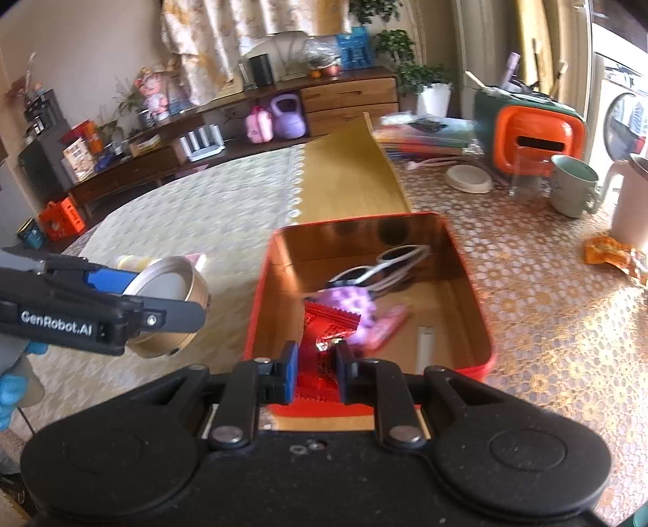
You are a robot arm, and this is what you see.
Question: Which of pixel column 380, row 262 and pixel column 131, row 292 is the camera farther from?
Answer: pixel column 380, row 262

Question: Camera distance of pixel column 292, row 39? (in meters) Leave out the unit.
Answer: 1.413

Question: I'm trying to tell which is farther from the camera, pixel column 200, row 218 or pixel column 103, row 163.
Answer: pixel column 103, row 163

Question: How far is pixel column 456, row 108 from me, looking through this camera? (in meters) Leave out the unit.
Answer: 1.454

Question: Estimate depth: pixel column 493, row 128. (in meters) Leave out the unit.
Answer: 0.377

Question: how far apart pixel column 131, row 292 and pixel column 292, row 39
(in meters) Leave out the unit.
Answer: 1.897

